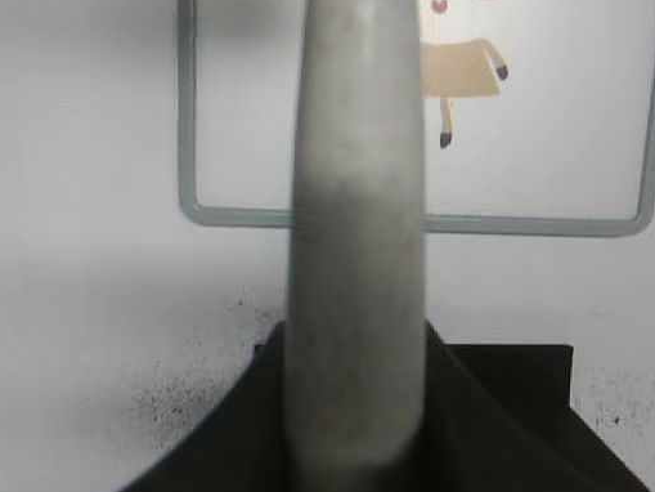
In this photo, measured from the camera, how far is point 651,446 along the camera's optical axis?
0.318 m

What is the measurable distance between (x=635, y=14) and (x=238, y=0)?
178 millimetres

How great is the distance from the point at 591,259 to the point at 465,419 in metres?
0.245

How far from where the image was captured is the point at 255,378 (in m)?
0.096

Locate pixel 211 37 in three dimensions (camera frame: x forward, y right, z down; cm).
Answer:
(28.2, -5.1, -9.2)

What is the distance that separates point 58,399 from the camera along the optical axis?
314mm

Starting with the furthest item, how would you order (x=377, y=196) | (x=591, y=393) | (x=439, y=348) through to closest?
1. (x=591, y=393)
2. (x=439, y=348)
3. (x=377, y=196)

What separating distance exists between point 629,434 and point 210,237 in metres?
0.232

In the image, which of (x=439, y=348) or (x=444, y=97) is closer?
(x=439, y=348)

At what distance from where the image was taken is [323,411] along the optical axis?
0.081 m

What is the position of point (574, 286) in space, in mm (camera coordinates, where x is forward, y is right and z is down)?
(304, 121, 20)

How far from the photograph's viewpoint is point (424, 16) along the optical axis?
27.9 cm

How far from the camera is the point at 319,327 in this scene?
8.1 centimetres

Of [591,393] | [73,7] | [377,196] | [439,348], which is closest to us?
[377,196]

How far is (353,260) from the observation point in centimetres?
7.9

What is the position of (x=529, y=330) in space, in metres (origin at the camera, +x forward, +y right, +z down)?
(0.308, 0.100, 0.042)

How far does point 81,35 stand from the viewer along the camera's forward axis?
0.940ft

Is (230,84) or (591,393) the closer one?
(230,84)

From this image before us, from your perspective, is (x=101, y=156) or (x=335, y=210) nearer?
(x=335, y=210)

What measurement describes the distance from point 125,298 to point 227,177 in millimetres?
76

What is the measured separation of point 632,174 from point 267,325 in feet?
0.616

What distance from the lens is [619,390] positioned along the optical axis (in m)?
0.313

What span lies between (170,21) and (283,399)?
0.238 meters
